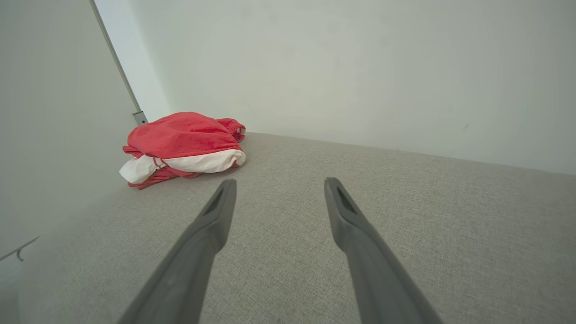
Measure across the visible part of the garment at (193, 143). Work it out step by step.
True span ≈ 22.8 cm
Endpoints: (133, 156), (245, 132)
Span in the image = √((245 − 133)² + (156 − 132)²) = 115 px
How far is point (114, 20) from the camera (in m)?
0.852
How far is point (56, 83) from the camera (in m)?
0.751
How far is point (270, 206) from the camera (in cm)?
27.2
